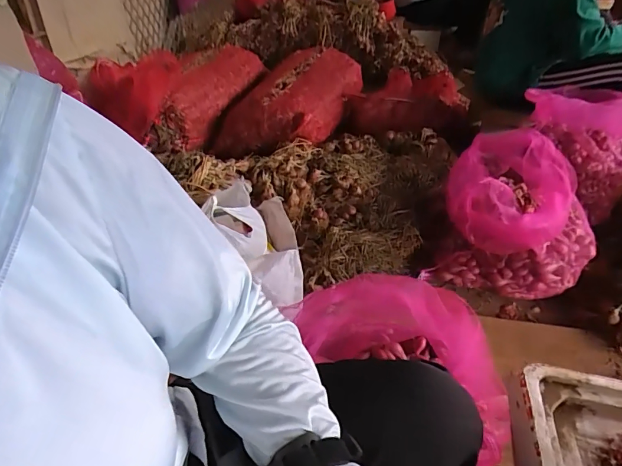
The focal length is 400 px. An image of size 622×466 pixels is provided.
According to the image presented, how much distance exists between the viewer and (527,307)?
1.037m

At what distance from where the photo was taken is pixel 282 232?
3.661ft

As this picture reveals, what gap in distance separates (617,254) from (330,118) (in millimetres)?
985

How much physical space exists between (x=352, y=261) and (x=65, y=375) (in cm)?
87.3

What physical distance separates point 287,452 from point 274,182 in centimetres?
91.9

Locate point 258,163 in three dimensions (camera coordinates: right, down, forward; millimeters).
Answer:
(-154, -205, 1195)

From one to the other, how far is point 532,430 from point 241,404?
27.4 centimetres

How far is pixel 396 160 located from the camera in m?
1.313

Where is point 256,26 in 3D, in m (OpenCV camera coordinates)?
(-0.262, -0.991, 1.939)

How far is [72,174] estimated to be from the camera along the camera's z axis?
0.637 ft

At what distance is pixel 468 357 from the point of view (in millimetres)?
691

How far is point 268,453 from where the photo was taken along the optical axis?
0.299m

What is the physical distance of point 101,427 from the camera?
0.666ft

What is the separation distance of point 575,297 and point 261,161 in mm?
904

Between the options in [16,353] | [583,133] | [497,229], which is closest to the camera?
[16,353]

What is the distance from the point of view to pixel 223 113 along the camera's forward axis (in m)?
1.510

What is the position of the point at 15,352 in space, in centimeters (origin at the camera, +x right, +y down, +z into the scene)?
(-12.7, 5.1, 17.4)

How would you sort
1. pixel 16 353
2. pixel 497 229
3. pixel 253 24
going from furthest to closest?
pixel 253 24 → pixel 497 229 → pixel 16 353

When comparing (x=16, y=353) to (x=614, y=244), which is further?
(x=614, y=244)

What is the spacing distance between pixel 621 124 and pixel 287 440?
127.1 centimetres

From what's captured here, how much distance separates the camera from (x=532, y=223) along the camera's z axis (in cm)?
89.5

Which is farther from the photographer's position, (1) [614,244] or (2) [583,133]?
(1) [614,244]
